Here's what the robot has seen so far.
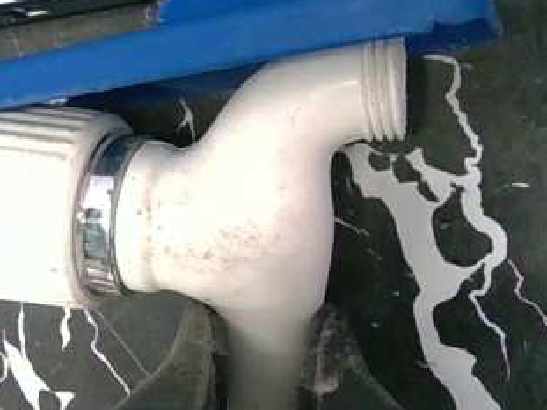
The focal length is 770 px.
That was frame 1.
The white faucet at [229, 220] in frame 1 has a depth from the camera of 12.5 centimeters.
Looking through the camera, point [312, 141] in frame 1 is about 12.4 centimeters away.
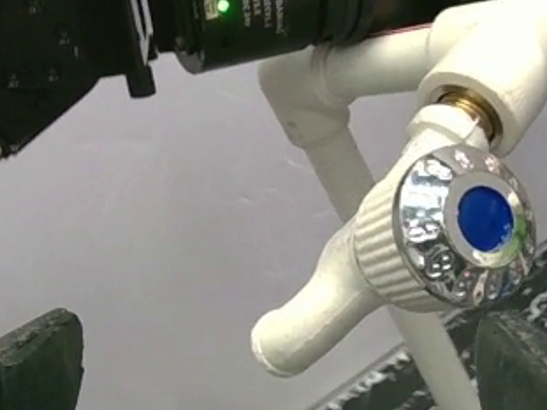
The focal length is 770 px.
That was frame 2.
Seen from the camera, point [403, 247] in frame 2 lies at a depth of 16.7 centimeters.
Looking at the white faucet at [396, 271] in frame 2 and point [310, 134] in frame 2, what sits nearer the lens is the white faucet at [396, 271] in frame 2.
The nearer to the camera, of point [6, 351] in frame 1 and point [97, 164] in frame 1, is point [97, 164] in frame 1.
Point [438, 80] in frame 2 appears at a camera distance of 24.5 centimeters.
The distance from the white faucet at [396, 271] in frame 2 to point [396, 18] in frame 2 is 15.9 centimeters.
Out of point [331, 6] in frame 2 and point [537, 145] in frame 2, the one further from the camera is point [537, 145] in frame 2.
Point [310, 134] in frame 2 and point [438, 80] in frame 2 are 12.3 centimeters apart.
